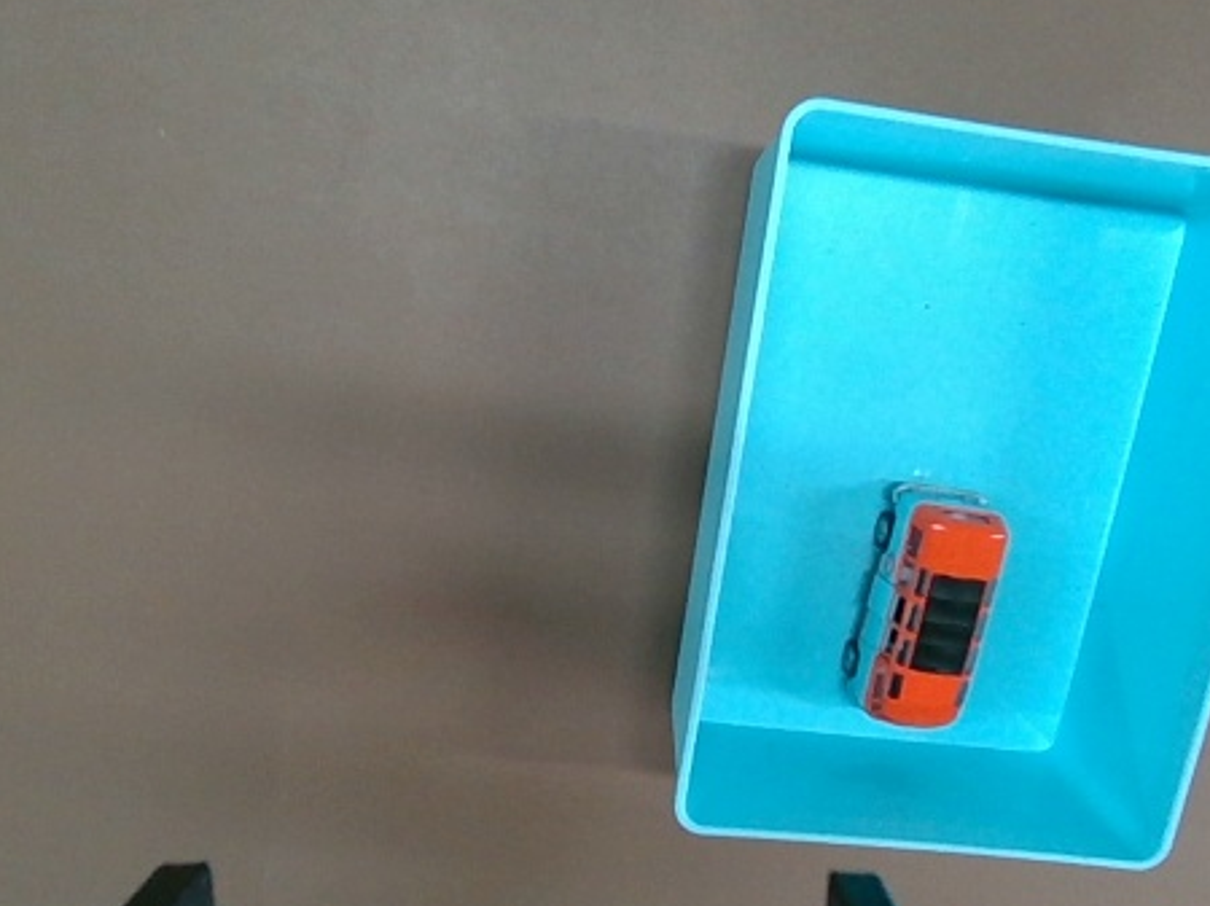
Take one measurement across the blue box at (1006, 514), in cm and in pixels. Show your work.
True size ≈ 31.4 cm
Endpoints: (956, 850), (1063, 138)
Size in the image = √((1063 - 956)² + (850 - 138)²) = 720 px
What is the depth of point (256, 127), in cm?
48.5
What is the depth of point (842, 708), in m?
0.570
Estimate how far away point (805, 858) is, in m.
0.592
